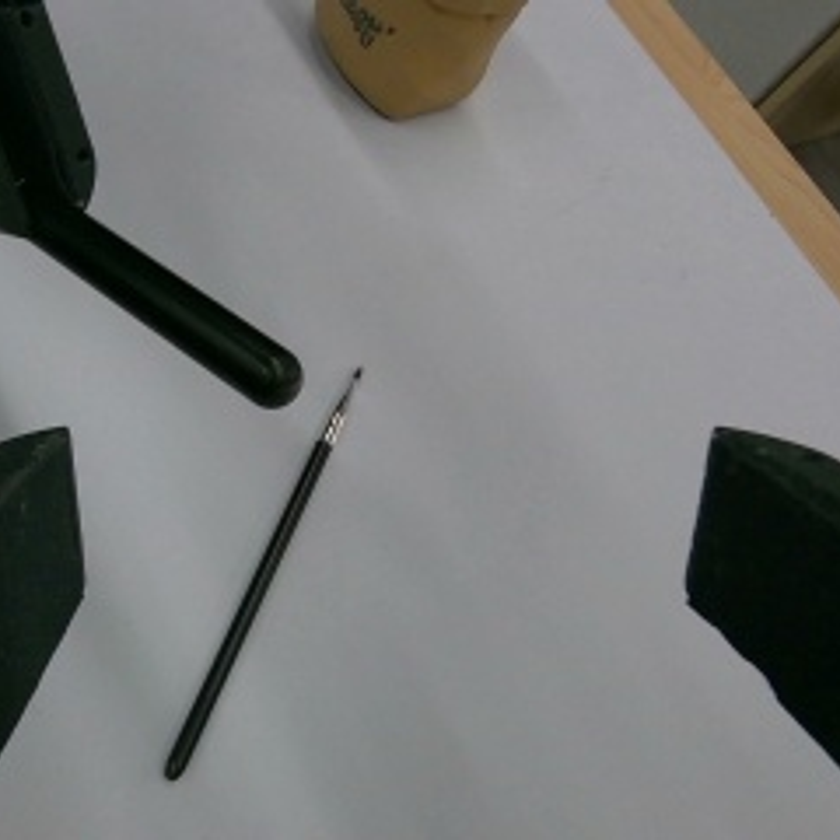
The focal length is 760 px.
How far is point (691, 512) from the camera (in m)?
0.30
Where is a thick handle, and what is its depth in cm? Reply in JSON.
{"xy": [218, 341], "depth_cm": 14.2}
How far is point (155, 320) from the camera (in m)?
0.15
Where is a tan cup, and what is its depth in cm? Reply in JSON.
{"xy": [407, 47], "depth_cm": 31.5}
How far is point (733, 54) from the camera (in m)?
1.32
